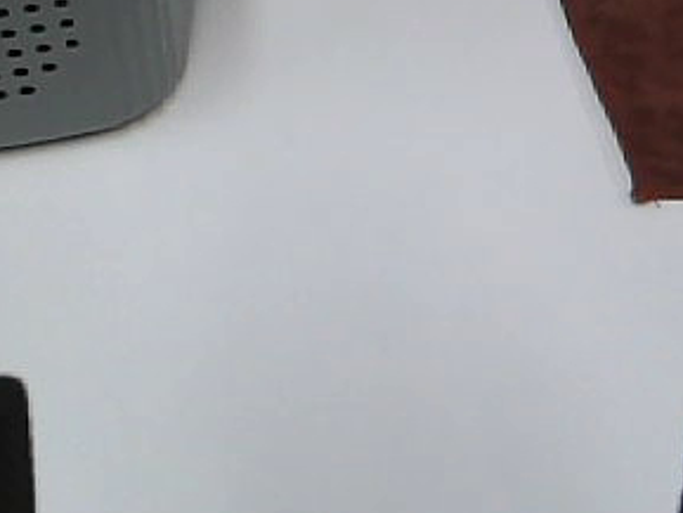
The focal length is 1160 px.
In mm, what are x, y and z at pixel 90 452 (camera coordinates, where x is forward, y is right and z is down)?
(398, -83, 65)

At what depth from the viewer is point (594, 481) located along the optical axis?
389 millimetres

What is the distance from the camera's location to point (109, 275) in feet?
1.438

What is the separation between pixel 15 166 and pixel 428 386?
0.190 m

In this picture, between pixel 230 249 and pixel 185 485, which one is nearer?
pixel 185 485

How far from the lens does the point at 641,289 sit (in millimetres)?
432

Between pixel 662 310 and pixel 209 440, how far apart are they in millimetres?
169

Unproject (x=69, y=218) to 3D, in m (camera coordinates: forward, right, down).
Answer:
(0.454, -0.105, -0.015)

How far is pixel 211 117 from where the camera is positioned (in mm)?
483

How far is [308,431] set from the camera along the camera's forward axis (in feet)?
1.315

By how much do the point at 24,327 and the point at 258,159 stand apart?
111mm

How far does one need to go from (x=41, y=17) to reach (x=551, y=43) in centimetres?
22.1

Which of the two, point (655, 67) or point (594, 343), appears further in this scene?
point (655, 67)

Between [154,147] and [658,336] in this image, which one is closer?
[658,336]

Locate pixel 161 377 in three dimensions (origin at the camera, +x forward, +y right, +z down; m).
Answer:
(0.414, -0.063, 0.042)

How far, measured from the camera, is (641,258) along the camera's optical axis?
439 mm

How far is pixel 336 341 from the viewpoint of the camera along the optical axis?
420 millimetres

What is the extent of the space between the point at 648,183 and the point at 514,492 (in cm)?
14.3

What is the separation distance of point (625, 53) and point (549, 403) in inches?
6.91

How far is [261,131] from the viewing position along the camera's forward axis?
0.478 meters

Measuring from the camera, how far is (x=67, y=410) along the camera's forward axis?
40.7 centimetres
